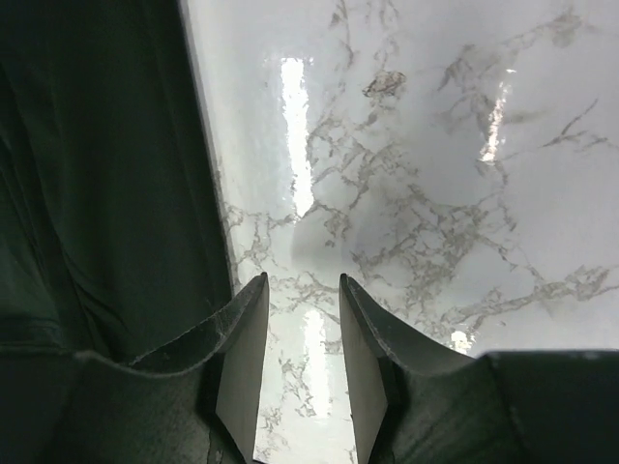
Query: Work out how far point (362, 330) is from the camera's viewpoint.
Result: Approximately 9.2 cm
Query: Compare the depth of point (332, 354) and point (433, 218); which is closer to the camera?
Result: Point (433, 218)
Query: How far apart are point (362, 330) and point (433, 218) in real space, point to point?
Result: Approximately 6.3 cm
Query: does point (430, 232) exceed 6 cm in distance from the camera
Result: Yes
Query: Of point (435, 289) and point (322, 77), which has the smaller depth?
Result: Point (322, 77)
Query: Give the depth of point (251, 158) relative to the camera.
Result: Approximately 15.0 cm
